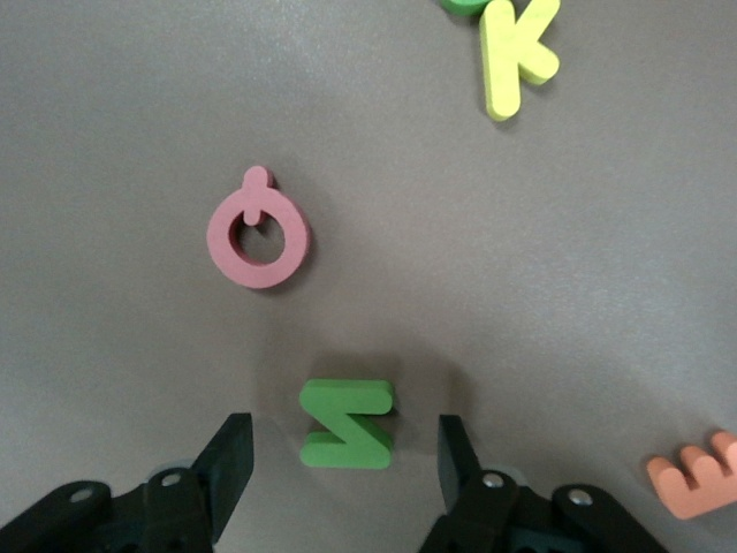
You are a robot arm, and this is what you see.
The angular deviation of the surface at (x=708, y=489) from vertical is 89 deg.
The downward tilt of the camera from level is 81 deg.
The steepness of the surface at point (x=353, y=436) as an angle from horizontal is 3 deg.
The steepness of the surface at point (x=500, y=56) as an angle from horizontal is 4 deg.
